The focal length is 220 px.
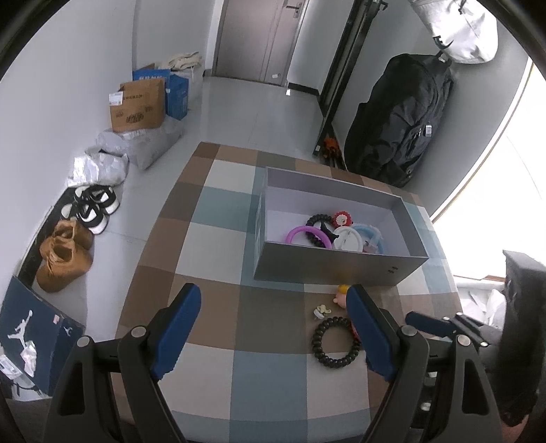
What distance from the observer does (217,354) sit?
149 millimetres

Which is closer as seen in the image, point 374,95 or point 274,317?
point 274,317

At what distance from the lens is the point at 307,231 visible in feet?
0.796

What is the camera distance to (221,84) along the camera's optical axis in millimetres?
1858

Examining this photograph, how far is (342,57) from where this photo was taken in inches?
59.26

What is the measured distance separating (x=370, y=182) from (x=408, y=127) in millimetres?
224

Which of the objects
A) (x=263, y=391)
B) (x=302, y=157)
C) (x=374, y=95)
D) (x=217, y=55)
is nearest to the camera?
(x=263, y=391)

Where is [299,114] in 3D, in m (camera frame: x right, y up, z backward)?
(0.222, 0.893, -1.631)

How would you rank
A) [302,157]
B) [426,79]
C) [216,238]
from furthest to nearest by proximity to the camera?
[302,157] > [426,79] > [216,238]

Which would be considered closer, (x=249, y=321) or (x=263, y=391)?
(x=263, y=391)

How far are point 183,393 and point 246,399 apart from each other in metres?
0.051

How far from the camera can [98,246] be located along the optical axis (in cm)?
58.0

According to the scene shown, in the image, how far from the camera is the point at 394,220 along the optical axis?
0.258m

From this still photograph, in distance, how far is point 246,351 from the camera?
15.6cm

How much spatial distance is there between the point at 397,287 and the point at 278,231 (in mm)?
168

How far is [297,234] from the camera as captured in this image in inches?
9.80

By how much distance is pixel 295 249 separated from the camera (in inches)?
6.48

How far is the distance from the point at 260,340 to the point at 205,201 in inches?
6.67

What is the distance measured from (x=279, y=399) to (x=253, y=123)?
4.777 ft

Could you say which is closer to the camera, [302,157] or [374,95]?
[374,95]

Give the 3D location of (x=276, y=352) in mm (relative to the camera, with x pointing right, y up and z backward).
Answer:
(3, -112, -161)

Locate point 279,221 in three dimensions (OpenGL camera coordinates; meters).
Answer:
(0.007, 0.000, -0.256)

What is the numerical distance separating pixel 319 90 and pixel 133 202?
2.267 meters
